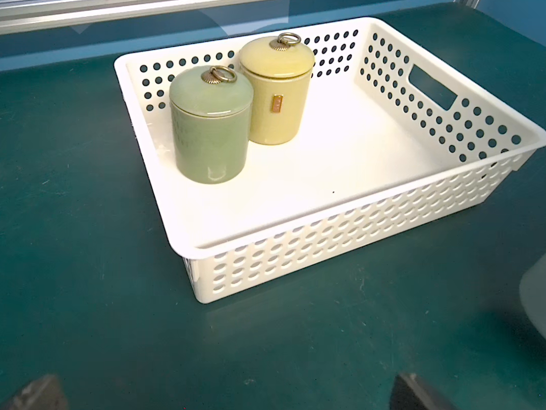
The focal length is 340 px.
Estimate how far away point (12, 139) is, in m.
0.384
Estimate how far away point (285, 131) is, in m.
0.382
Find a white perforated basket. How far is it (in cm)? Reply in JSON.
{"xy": [385, 162], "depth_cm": 37.8}
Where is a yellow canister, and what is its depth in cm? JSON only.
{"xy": [277, 60], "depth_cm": 34.0}
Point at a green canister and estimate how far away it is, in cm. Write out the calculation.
Location: (209, 94)
Endpoints: (172, 128), (250, 121)
Size in pixels = √((250 − 172)² + (128 − 121)²) = 78 px
Actual size ≈ 7.3 cm
Distance = focal length × actual size ÷ size in pixels = 340 × 7.3 ÷ 78 = 31.8 cm
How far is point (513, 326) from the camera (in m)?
0.268
